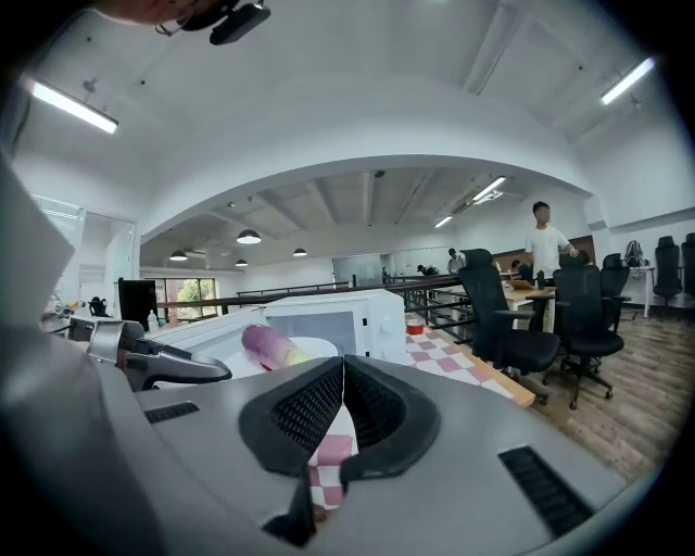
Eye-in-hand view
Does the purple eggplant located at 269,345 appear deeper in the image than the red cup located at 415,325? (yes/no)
No.

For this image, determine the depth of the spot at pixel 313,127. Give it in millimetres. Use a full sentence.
The camera sees the spot at pixel 313,127 at a depth of 1342 millimetres.

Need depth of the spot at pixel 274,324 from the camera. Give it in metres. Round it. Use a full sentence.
The depth of the spot at pixel 274,324 is 0.57 metres.

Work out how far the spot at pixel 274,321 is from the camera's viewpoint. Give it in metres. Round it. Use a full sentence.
From the viewpoint of this photo, the spot at pixel 274,321 is 0.57 metres away.

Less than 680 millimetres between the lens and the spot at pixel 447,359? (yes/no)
Yes.

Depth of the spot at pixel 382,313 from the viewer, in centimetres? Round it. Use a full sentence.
The spot at pixel 382,313 is at a depth of 44 centimetres.

